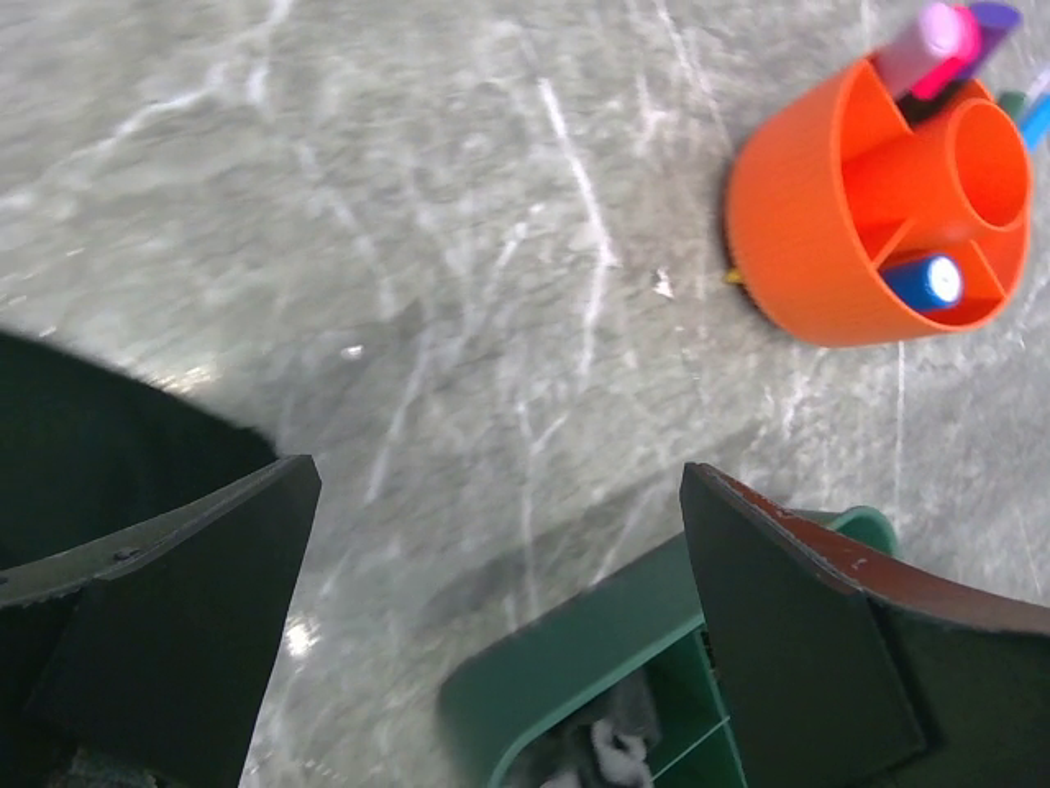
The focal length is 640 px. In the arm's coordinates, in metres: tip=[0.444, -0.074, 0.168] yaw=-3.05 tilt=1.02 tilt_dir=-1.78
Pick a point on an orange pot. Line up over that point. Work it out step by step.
Orange pot: at (957, 181)
Going straight down, the gripper lands at: (363, 459)
Gap right in the image ≈ 0.236 m
Gap up in the image ≈ 0.126 m
Image right, in the arm's axes = (cos(yaw), sin(yaw)) = (cos(-3.05), sin(-3.05)) = (-0.996, -0.091)
Image up, in the arm's axes = (-sin(yaw), cos(yaw)) = (0.091, -0.996)
Move = gap right × image right + gap up × image up = 0.236 × (-0.996, -0.091) + 0.126 × (0.091, -0.996) = (-0.224, -0.147) m
Target = tip + move = (0.444, -0.074) + (-0.224, -0.147) = (0.220, -0.221) m
Distance to move = √((-0.224)² + (-0.147)²) = 0.268 m
Lined up before moving (within 0.02 m)? 0.268 ≥ 0.02, so no
